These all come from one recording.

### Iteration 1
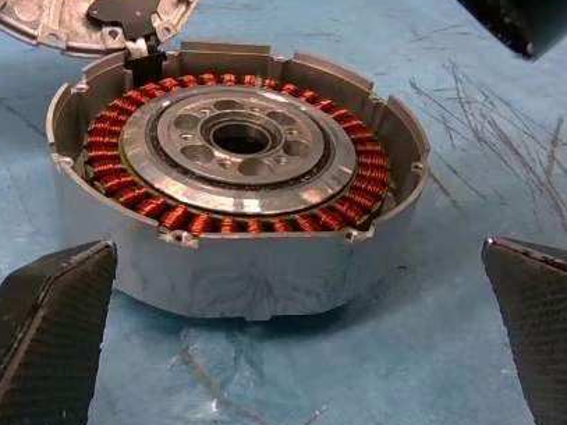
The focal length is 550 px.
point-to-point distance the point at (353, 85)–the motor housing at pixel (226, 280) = 3.1 inches
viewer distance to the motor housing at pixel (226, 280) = 4.5 inches
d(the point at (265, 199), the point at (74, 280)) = 2.1 inches

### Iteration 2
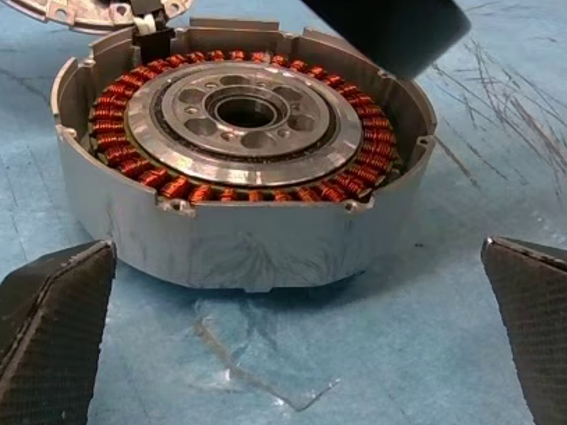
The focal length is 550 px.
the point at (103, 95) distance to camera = 5.6 inches

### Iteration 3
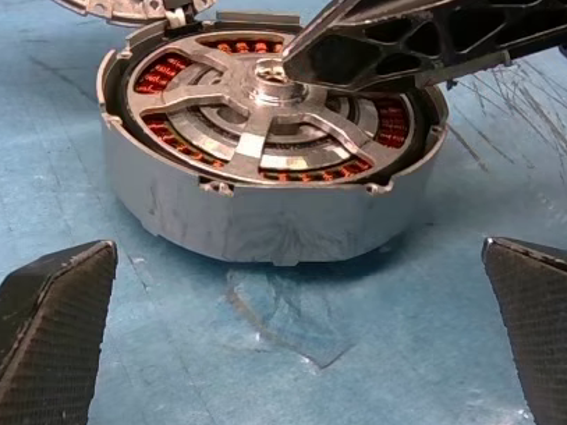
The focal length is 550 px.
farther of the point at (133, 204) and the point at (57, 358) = the point at (133, 204)
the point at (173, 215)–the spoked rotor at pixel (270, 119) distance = 1.4 inches
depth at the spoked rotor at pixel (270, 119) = 5.6 inches
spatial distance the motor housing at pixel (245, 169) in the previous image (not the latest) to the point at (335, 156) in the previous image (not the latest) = 0.9 inches
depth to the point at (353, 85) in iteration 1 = 6.4 inches
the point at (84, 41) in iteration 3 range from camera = 8.9 inches
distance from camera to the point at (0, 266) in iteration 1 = 5.2 inches
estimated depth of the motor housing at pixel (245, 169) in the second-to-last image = 4.9 inches
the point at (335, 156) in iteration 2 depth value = 5.2 inches
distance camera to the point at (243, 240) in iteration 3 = 5.1 inches
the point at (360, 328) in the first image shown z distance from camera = 5.4 inches
